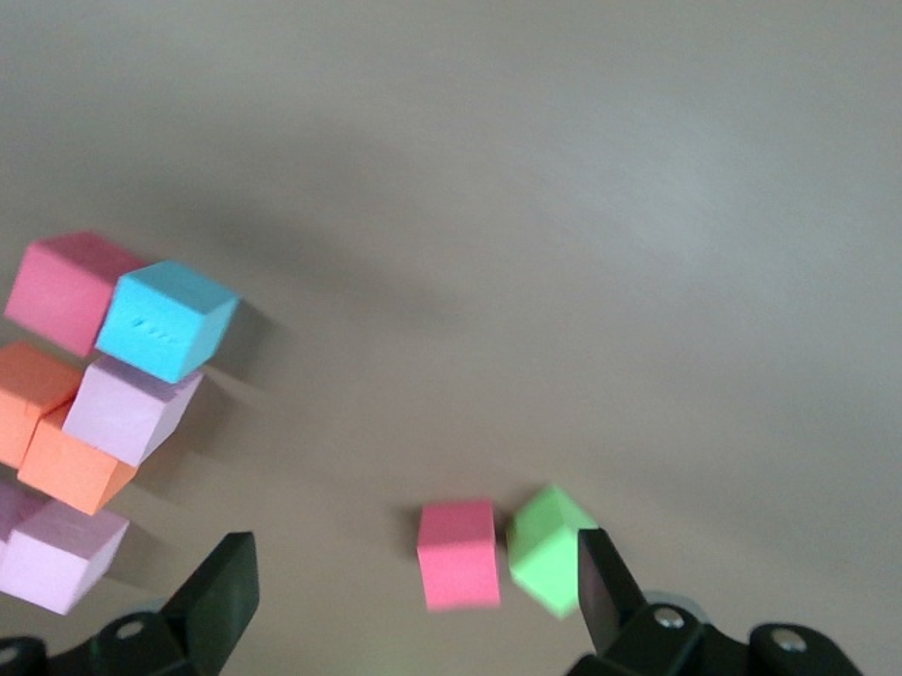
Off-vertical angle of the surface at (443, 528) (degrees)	0 deg
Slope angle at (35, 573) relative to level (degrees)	3 deg
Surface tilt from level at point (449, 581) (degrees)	2 deg
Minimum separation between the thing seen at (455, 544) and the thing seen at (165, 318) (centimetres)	21.2 centimeters
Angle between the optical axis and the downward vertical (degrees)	18 deg
